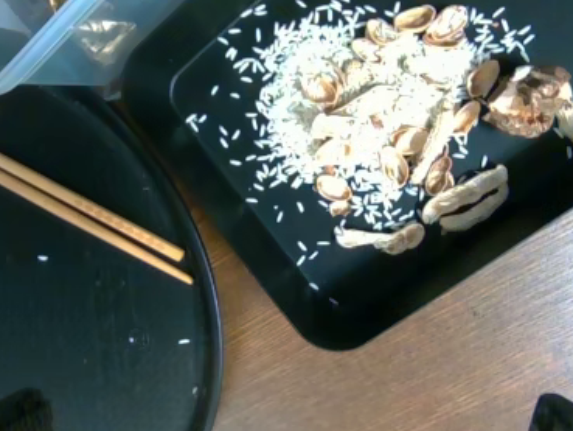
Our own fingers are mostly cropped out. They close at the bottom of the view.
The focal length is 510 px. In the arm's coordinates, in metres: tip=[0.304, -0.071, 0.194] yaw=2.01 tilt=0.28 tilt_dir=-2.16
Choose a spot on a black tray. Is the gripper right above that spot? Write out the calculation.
Black tray: pixel (76, 325)
Spot straight below the gripper: (341, 231)
Offset right in the image ≈ -0.170 m
Offset up in the image ≈ -0.069 m
Image right, in the arm's axes = (cos(yaw), sin(yaw)) = (cos(2.01), sin(2.01)) = (-0.425, 0.905)
Image up, in the arm's axes = (-sin(yaw), cos(yaw)) = (-0.905, -0.425)
Move = offset right · image right + offset up · image up = -0.170 · (-0.425, 0.905) + (-0.069) · (-0.905, -0.425) = (0.135, -0.125) m
New position = tip + move = (0.304, -0.071) + (0.135, -0.125) = (0.439, -0.196) m
Distance to move = √(0.135² + (-0.125)²) = 0.184 m
Lined up (within 0.02 m)? 0.184 ≥ 0.02, so no
